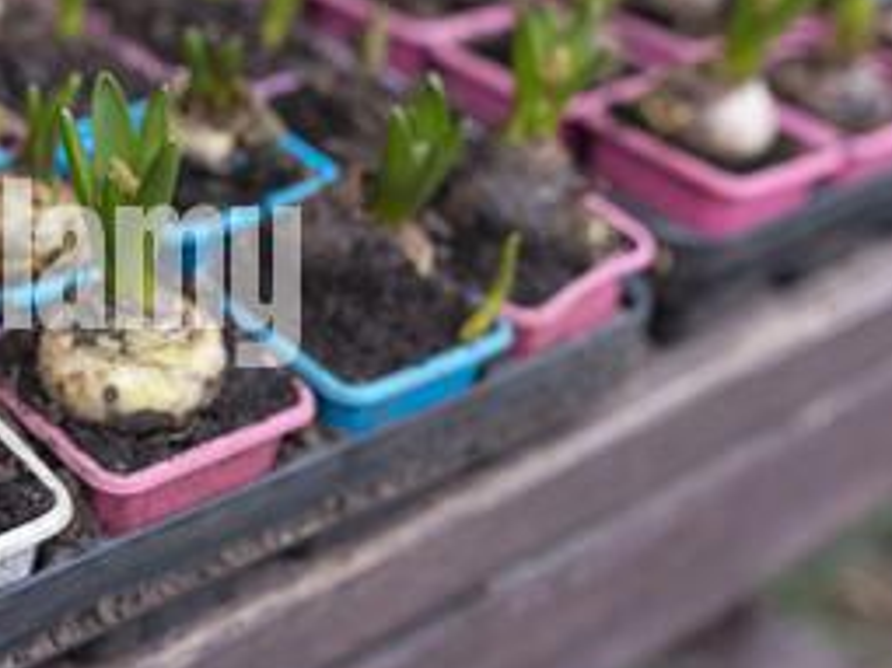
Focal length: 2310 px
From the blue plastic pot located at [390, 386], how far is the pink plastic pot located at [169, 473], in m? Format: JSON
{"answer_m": 0.089}
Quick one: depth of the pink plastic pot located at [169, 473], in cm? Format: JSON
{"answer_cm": 69.0}
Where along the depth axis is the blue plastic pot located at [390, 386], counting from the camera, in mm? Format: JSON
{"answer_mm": 737}
